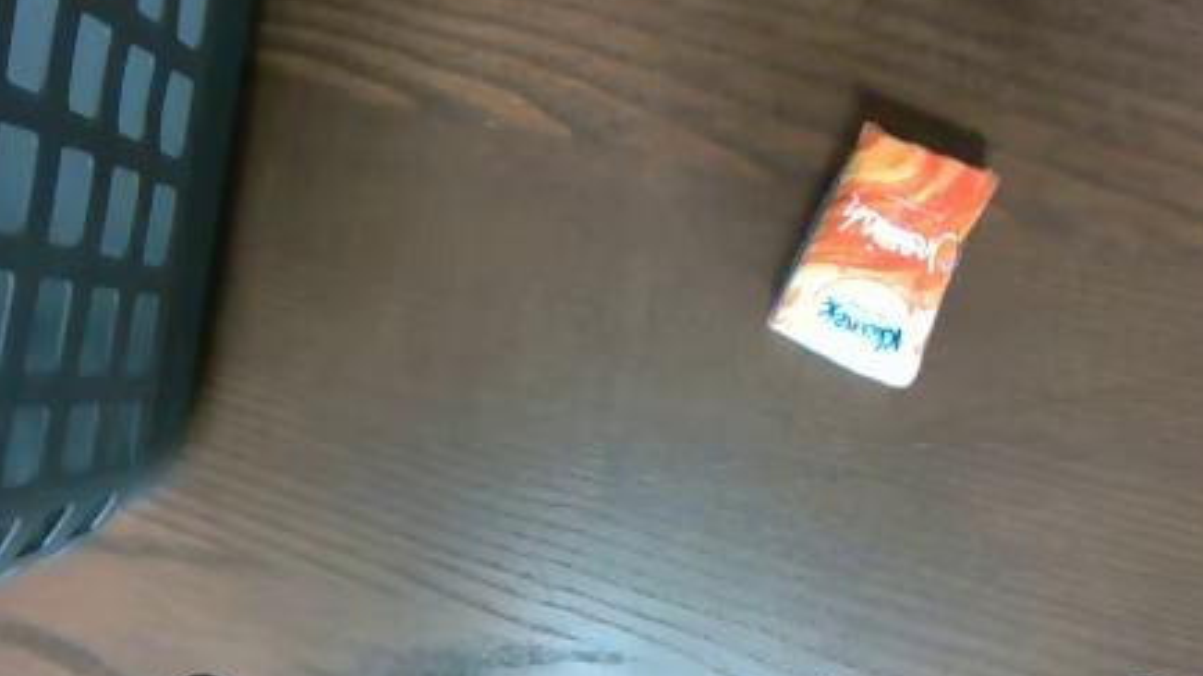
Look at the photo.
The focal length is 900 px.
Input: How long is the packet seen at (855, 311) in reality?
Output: 7.3 cm
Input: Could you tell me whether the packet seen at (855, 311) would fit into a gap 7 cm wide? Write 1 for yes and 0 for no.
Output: 1
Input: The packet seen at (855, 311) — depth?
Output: 28.9 cm
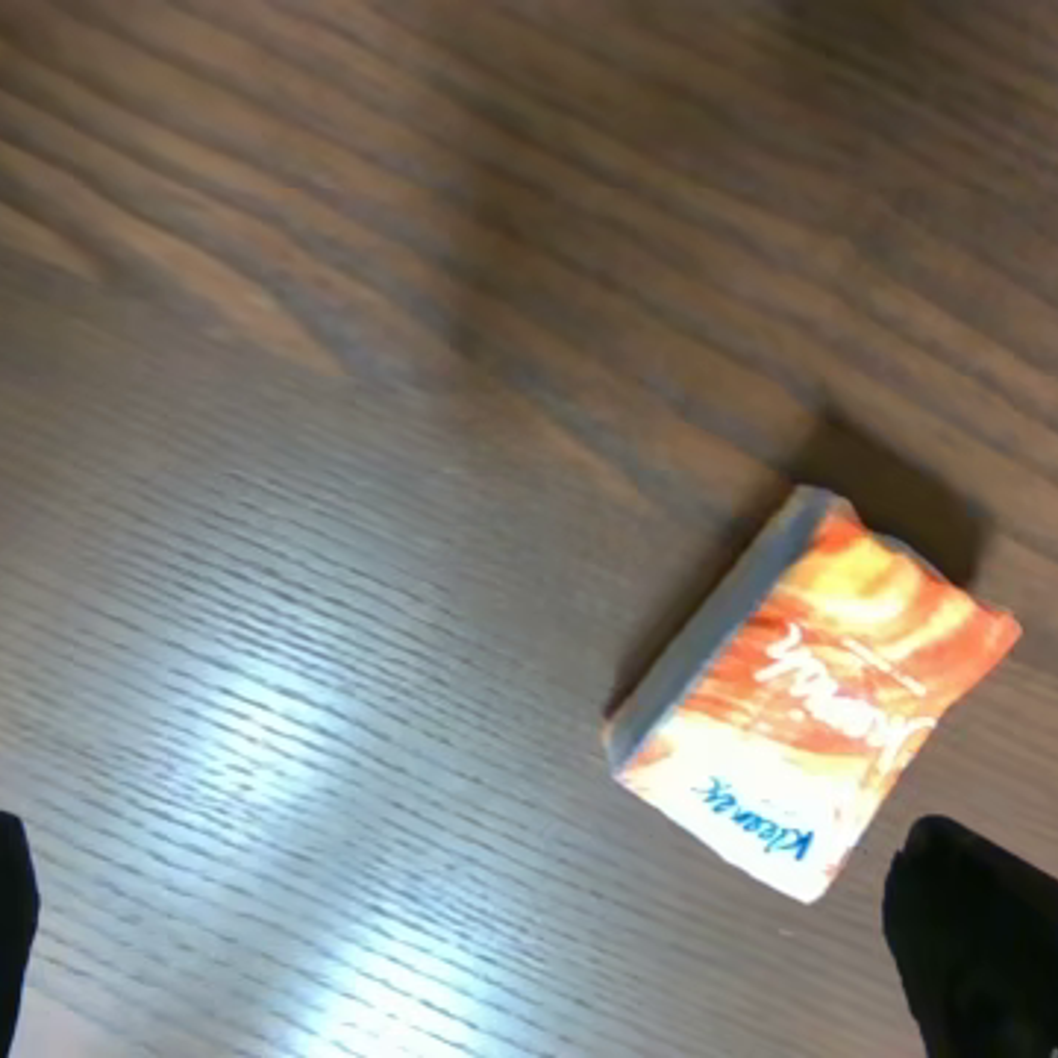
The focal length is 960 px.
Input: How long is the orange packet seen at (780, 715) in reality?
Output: 7.1 cm
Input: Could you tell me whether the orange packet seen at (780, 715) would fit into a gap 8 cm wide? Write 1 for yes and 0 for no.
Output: 1
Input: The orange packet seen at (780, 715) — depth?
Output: 18.7 cm
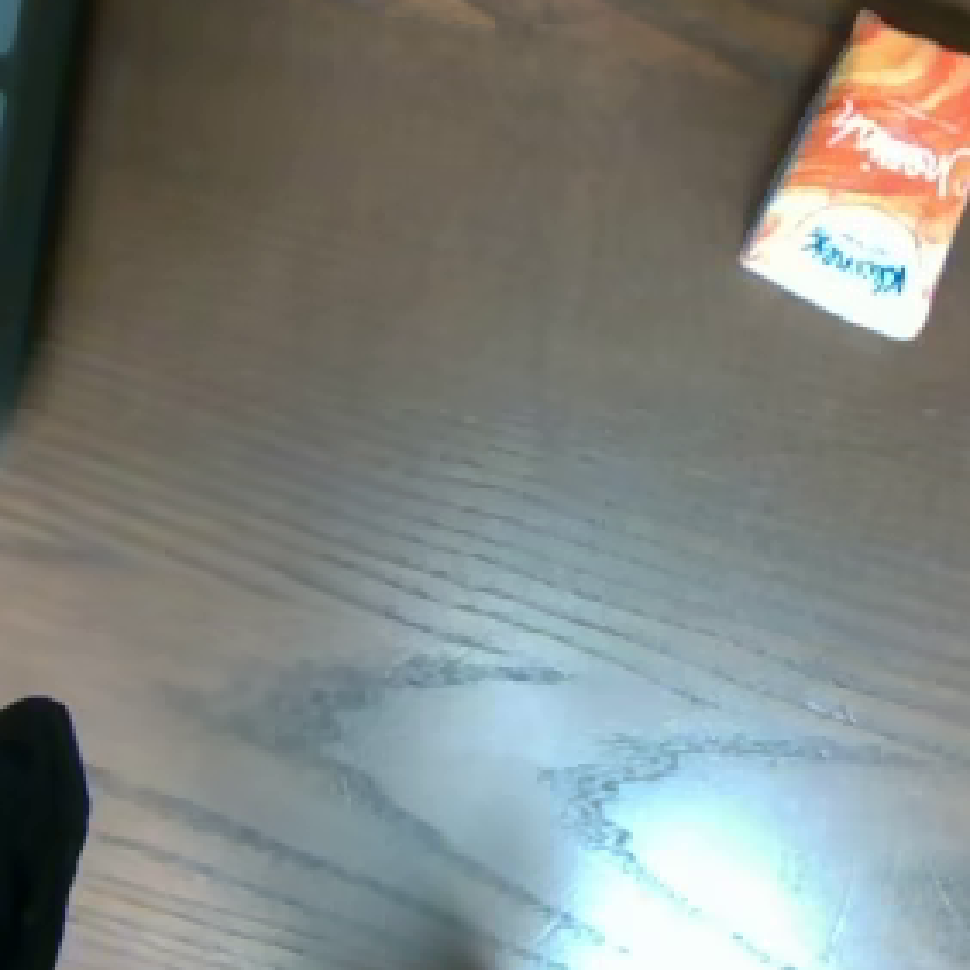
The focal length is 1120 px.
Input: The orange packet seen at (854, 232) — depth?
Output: 28.8 cm
